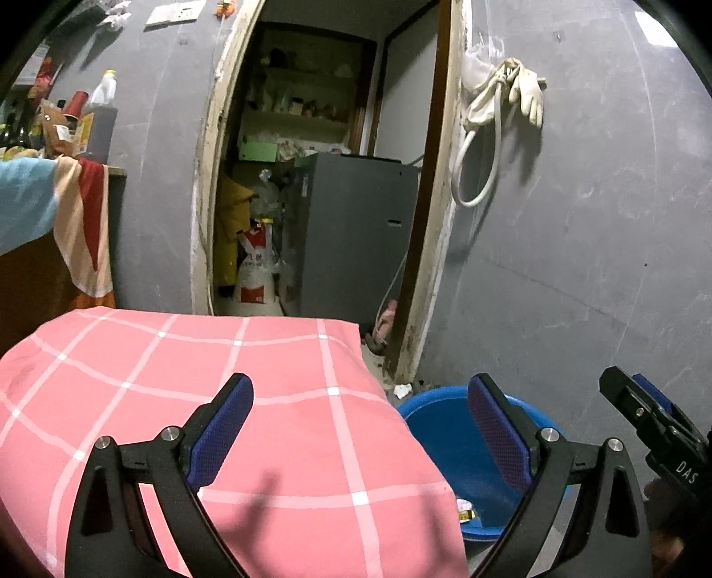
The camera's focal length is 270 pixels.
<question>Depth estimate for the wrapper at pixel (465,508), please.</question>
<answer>39.3 centimeters</answer>
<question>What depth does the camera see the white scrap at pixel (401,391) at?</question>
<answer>99.8 centimeters</answer>
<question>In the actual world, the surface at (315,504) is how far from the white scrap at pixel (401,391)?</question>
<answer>91.3 centimeters</answer>
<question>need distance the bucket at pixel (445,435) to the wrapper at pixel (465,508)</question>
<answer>18.9 centimeters</answer>
